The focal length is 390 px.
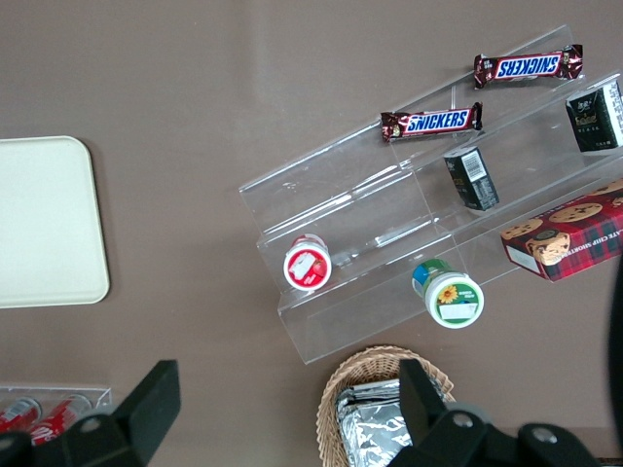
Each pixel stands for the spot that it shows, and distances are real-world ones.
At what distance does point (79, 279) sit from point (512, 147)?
66.5 centimetres

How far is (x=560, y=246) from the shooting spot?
1.172 feet

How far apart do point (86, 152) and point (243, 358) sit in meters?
0.384

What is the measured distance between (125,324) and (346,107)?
1.543 feet

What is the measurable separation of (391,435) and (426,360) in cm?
14.1

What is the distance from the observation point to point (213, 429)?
631mm

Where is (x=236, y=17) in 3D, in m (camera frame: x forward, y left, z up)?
(0.523, 0.110, 0.287)

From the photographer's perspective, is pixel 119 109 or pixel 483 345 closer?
pixel 119 109

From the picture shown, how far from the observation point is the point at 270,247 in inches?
21.45

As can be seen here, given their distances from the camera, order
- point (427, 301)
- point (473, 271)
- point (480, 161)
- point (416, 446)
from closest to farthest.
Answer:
point (416, 446), point (427, 301), point (480, 161), point (473, 271)

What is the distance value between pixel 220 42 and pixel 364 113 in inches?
8.62

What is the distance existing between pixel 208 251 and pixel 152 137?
181mm

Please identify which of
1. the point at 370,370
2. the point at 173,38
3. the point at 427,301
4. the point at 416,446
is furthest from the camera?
the point at 370,370

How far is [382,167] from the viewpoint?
1.815 feet

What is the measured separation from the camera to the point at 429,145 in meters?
0.547

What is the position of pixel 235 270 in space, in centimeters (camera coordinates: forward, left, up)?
(58.7, 12.5, -6.1)

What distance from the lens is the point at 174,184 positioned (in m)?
0.563

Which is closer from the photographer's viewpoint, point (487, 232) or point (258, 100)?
point (487, 232)

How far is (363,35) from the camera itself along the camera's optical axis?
1.723ft

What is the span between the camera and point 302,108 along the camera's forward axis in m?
0.543

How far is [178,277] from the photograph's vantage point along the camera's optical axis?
0.589m

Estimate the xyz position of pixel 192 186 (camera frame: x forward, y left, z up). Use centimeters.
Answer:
(56.3, 18.2, 6.5)

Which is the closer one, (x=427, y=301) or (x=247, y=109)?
(x=427, y=301)
